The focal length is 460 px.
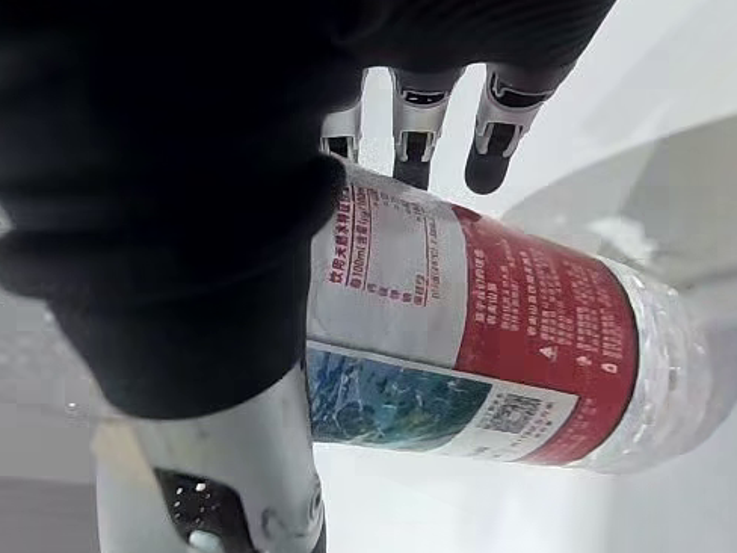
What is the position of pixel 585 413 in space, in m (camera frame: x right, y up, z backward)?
(0.055, -0.034, -0.116)

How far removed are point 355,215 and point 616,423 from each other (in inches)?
3.52

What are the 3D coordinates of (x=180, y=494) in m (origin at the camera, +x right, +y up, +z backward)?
(-0.028, -0.033, -0.069)

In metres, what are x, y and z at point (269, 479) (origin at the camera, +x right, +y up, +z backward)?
(-0.015, -0.031, -0.071)

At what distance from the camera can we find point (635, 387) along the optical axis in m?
0.12

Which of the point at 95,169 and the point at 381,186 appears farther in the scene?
the point at 381,186

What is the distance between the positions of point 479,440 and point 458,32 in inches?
3.51

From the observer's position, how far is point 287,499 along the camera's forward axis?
75 millimetres

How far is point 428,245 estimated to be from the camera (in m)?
0.10

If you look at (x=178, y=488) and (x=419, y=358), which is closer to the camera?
(x=178, y=488)

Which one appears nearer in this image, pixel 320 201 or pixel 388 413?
pixel 320 201

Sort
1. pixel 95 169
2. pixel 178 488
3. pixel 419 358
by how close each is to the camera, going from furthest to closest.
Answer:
pixel 419 358
pixel 178 488
pixel 95 169

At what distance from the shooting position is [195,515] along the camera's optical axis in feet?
0.23

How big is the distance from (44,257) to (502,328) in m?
0.09

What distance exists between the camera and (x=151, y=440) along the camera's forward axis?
0.06 m

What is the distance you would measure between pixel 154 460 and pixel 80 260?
32 mm

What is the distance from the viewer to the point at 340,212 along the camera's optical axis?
0.09 metres

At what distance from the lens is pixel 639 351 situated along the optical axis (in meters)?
0.12

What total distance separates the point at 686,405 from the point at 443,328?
7.8cm

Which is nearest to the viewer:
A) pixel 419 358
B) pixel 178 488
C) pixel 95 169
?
pixel 95 169

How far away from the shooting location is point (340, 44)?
1.97 inches

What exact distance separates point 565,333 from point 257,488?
0.08 m

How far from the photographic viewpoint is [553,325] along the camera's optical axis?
0.356 ft
